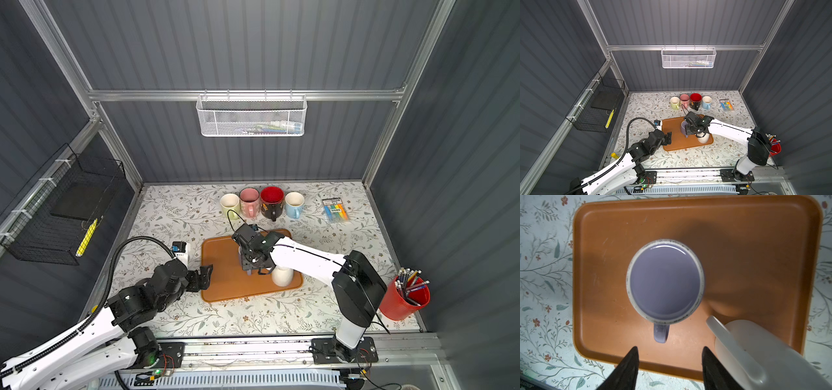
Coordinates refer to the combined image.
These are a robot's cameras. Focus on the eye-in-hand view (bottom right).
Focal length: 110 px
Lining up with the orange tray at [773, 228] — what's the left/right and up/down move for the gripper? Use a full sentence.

Aligning the claw with the orange tray at [773, 228] in the end effector's frame takes 0.152m to the right and 0.091m up.

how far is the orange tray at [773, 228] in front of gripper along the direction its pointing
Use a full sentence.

Counting only the direction the gripper points, the orange tray at [773, 228] is ahead of the jaw tips by 0.116m.

